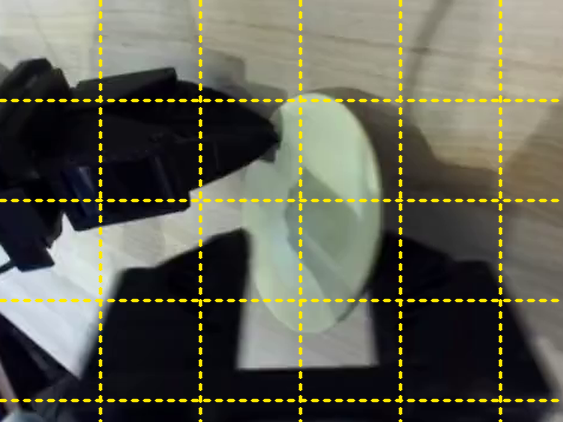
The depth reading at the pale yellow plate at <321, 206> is 200 mm.
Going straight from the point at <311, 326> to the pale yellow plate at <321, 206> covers 56 mm.
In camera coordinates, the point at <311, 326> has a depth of 201 mm.
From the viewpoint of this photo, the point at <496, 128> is 167 mm away.
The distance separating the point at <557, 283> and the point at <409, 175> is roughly 76 mm.
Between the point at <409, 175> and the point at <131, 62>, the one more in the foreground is the point at <409, 175>.
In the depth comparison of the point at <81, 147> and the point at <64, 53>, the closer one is the point at <81, 147>.
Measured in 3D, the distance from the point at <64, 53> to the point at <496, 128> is 320 mm.
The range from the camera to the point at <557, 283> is 175 mm.
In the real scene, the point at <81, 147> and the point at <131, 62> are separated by 135 mm, point to point.
